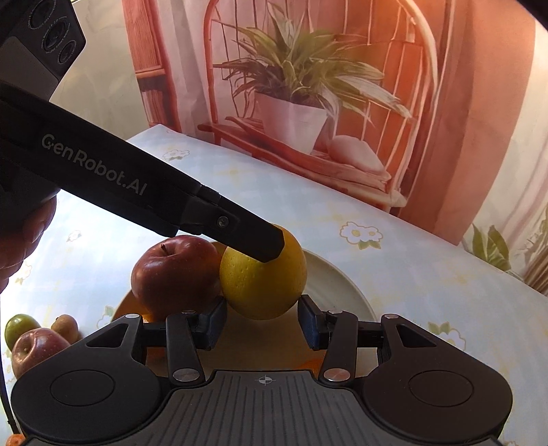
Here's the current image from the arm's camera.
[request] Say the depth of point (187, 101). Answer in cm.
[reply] about 50.7 centimetres
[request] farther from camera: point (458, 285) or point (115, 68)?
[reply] point (115, 68)
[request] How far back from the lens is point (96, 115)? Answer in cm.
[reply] about 74.2 centimetres
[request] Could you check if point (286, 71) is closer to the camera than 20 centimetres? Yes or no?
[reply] no
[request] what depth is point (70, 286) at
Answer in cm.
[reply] about 21.8 centimetres
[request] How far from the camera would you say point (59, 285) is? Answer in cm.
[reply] about 21.9 centimetres
